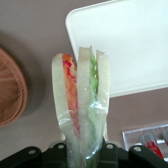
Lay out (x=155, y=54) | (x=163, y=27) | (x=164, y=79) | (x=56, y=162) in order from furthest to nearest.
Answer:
(x=164, y=79)
(x=155, y=54)
(x=163, y=27)
(x=56, y=162)

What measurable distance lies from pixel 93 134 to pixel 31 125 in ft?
1.706

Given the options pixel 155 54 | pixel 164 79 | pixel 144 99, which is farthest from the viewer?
pixel 144 99

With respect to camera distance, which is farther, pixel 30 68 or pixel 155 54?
pixel 30 68

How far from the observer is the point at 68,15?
412 millimetres

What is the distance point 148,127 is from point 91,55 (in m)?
0.476

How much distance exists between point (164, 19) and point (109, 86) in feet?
1.145

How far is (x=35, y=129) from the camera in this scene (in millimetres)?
597

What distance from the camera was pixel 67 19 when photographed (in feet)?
1.368

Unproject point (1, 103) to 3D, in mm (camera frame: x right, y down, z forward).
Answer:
(-264, 63, 543)

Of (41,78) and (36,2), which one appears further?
(41,78)

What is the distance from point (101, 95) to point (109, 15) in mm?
328

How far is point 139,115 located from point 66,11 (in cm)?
39.0

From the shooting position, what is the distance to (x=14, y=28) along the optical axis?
0.447 m

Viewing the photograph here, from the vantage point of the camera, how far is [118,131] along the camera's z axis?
0.566 metres

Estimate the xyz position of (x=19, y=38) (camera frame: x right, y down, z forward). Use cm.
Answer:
(-17.4, -12.4, 45.7)

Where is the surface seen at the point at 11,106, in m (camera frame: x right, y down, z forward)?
(-0.230, 0.072, 0.540)

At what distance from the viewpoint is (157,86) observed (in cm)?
47.6

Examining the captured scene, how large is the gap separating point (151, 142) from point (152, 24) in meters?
0.373

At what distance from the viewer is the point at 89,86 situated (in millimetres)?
136

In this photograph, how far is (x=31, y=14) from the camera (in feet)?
1.397

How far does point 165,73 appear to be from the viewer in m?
0.454
